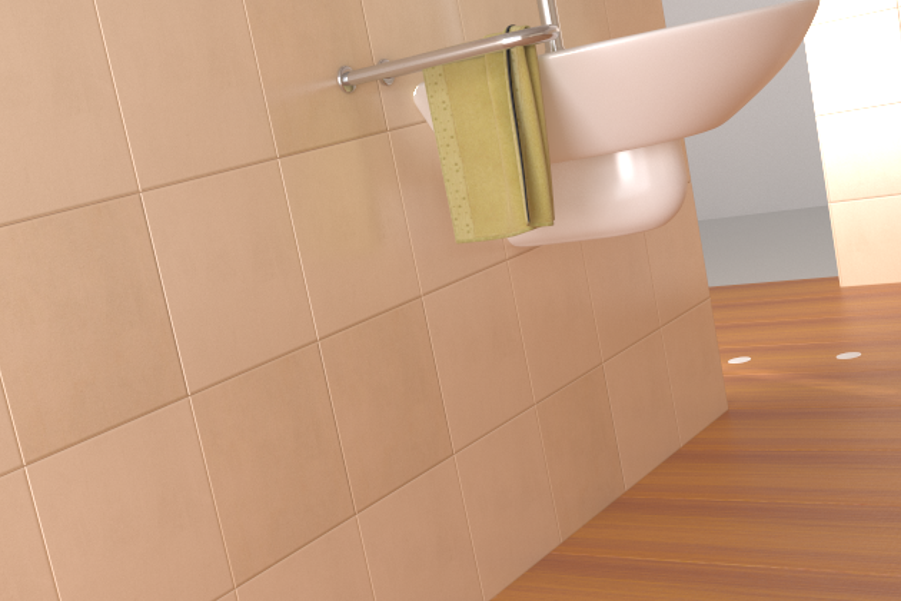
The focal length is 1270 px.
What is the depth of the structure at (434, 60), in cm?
184.4
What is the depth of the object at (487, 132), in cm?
190.6
